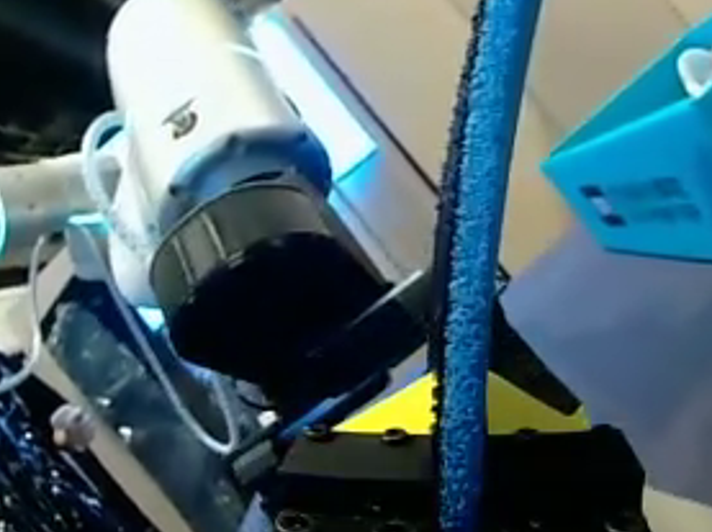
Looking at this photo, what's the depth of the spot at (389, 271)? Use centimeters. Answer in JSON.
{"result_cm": 195.8}
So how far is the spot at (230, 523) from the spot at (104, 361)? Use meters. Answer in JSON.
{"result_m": 0.994}
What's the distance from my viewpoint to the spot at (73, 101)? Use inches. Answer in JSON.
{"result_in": 193.4}
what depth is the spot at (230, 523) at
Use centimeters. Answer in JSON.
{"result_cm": 250.6}
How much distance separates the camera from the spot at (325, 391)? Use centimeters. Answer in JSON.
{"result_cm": 21.7}
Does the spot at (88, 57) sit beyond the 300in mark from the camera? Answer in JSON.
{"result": false}
